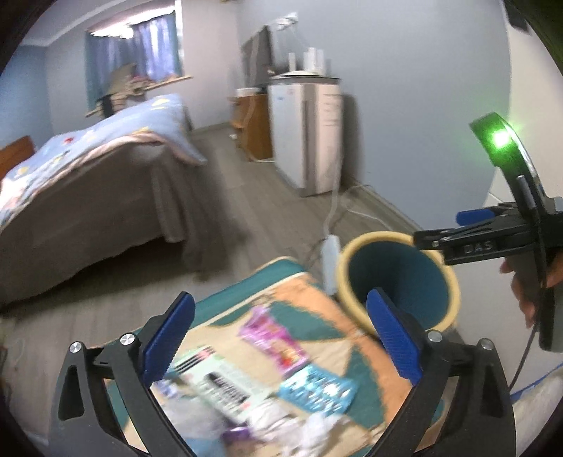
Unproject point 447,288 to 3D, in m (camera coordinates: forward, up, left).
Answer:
(0.325, -0.112, -0.325)

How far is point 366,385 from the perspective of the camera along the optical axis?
228 mm

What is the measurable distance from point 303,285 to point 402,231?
62.8cm

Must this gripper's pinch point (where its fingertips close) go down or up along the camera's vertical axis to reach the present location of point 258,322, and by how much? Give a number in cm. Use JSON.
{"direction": "down", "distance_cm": 10.1}

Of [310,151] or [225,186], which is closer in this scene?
[310,151]

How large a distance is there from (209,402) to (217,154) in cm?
182.6

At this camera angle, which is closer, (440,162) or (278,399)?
(278,399)

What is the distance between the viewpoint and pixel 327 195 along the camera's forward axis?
3.522ft

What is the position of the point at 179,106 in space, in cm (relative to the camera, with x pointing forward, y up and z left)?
(114.0, 83.1, 68.2)

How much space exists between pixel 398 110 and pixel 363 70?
256 millimetres

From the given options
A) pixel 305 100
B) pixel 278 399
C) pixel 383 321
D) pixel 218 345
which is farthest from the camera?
pixel 305 100

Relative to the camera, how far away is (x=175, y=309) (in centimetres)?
8.7

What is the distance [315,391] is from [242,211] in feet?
2.839

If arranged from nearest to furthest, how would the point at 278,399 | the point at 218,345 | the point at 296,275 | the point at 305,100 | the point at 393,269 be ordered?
the point at 278,399, the point at 218,345, the point at 296,275, the point at 393,269, the point at 305,100

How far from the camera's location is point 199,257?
0.745 metres

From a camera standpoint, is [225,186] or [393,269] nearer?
[393,269]

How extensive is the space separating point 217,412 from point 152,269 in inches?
27.68

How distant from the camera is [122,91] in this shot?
5.988ft

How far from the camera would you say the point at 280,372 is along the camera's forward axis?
0.865 ft

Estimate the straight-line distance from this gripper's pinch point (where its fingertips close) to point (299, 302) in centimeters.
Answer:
23.9

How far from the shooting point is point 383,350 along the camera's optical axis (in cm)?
27.0

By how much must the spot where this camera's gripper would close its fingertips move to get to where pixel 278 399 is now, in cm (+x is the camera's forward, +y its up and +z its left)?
(10.2, -19.4, 0.5)

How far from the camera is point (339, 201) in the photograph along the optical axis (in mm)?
1027

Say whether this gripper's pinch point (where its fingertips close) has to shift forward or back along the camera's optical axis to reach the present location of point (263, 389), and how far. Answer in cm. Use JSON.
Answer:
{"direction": "forward", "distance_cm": 10.3}

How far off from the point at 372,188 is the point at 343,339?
0.818m

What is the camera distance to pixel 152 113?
0.619 metres

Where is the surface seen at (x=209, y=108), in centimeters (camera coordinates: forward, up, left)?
(252.1, 170.4, 100.9)
